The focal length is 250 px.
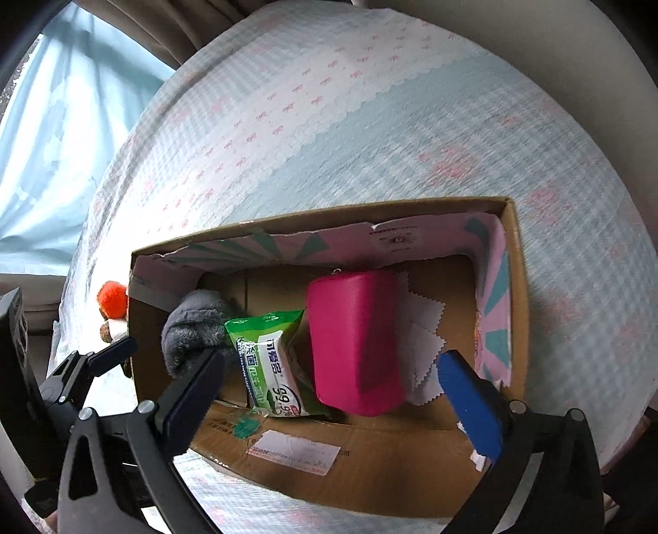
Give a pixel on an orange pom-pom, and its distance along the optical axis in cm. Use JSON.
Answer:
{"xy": [113, 299], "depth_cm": 33.1}

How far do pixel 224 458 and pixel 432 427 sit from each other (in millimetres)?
166

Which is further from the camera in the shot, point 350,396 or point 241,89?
point 241,89

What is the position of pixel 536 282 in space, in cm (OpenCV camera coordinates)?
(17.1, 0.1, 15.7)

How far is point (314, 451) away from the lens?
15.6cm

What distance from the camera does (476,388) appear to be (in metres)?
0.08

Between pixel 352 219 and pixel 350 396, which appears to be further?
pixel 350 396

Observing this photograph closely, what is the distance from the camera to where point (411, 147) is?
0.20 meters

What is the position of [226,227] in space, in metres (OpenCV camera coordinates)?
(-0.062, -0.032, 0.143)

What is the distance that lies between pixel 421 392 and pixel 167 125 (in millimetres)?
621

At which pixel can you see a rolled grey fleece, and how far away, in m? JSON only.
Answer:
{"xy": [193, 329], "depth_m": 0.205}

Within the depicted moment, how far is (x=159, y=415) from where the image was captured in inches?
2.46

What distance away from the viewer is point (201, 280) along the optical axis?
27.7 centimetres

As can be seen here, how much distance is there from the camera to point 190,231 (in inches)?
12.23

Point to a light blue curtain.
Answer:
[48,144]

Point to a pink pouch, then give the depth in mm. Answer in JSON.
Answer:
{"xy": [353, 341], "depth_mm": 150}

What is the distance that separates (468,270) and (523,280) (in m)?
0.09

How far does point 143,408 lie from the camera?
0.06 m

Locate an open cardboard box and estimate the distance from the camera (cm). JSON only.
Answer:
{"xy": [371, 465], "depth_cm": 13.6}

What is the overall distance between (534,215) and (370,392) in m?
0.20

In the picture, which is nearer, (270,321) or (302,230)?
(302,230)

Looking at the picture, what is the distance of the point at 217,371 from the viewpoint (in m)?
0.10
